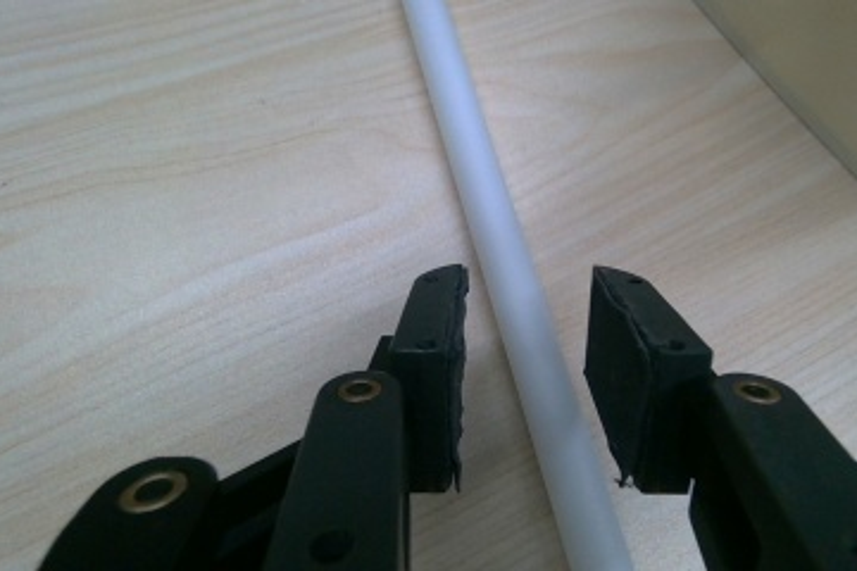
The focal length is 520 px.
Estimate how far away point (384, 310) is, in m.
0.124
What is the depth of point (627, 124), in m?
0.151
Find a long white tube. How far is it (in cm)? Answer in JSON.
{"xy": [591, 536], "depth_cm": 10.2}
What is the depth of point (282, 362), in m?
0.118
